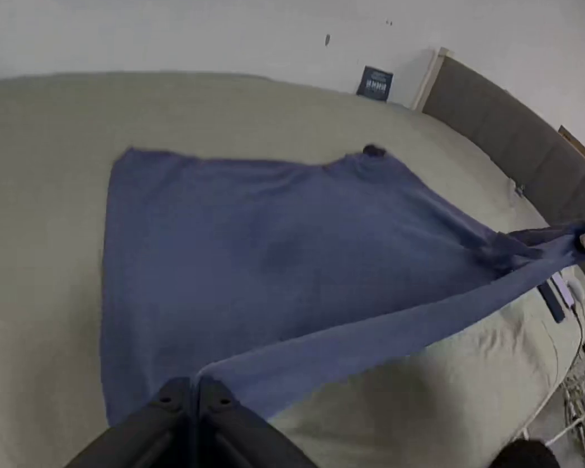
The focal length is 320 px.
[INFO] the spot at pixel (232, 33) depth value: 0.92 metres
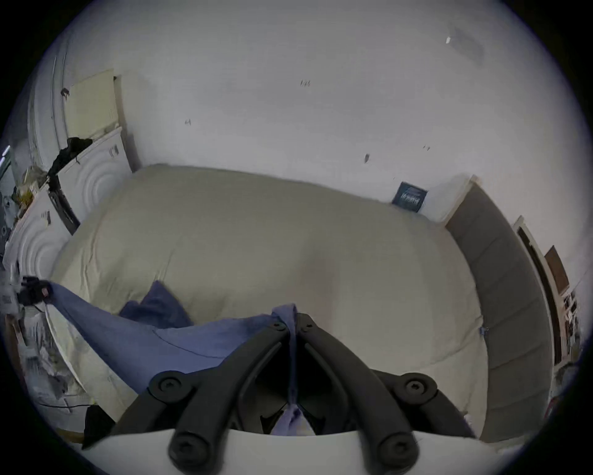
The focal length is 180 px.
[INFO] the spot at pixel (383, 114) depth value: 0.57 metres
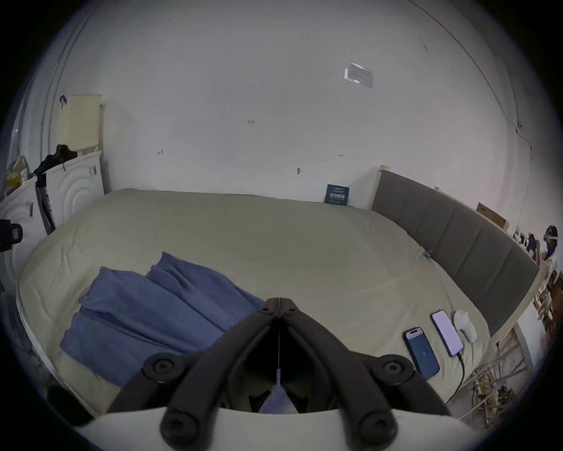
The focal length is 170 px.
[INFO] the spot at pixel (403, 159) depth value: 1.03 metres
